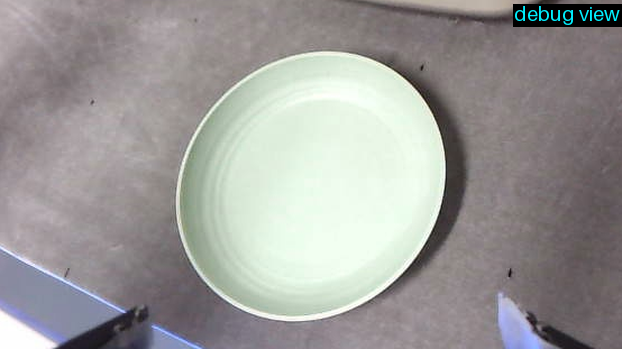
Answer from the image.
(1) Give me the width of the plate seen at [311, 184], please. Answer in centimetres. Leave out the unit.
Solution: 19.8
